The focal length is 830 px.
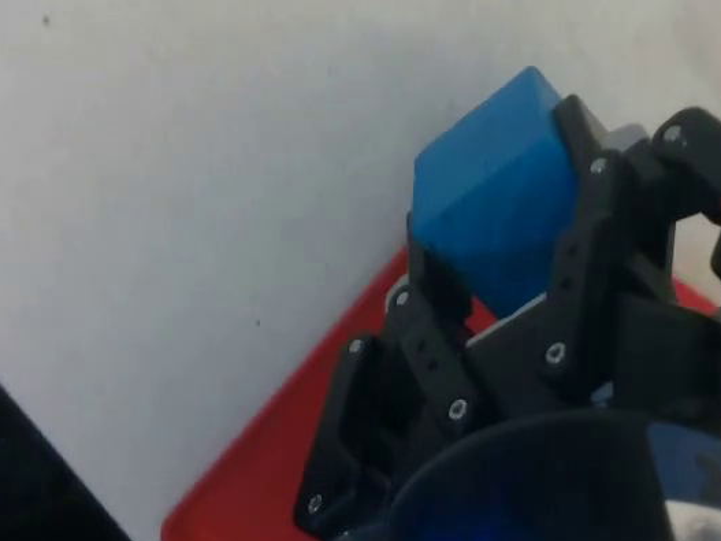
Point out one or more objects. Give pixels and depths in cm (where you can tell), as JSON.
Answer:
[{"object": "block", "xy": [498, 204]}, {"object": "flat red plastic tray", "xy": [283, 464], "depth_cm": 52.0}]

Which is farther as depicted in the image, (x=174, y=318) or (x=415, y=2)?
(x=174, y=318)

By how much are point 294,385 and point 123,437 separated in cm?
13.2

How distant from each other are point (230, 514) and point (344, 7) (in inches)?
13.37

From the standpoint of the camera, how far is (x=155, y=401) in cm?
51.4

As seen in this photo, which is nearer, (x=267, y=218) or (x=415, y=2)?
(x=415, y=2)

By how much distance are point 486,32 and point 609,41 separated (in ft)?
0.173

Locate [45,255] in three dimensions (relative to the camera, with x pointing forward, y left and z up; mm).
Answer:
(467, 172, 8)

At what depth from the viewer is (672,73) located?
0.361m

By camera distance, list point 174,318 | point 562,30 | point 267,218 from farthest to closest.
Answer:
1. point 174,318
2. point 267,218
3. point 562,30

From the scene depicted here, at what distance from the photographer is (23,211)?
1.489 ft

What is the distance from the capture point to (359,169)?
409mm

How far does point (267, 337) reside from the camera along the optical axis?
47.4 cm

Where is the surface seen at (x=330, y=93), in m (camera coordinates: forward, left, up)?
(0.392, 0.014, 0.082)

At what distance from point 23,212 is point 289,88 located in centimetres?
16.7

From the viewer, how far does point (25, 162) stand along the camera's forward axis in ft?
1.437

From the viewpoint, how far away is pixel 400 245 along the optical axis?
427 mm

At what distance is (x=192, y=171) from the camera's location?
425 mm
